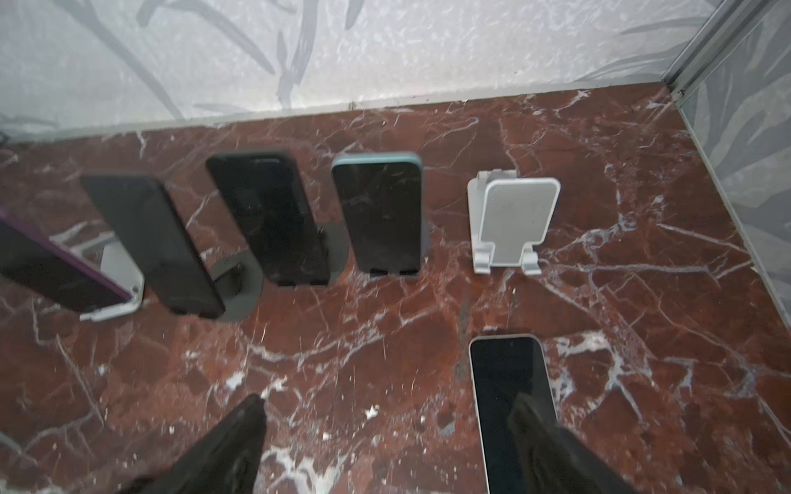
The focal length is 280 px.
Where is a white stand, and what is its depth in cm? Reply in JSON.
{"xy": [512, 204], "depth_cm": 26.6}
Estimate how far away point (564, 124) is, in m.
0.383
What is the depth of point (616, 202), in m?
0.334
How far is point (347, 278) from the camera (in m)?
0.340
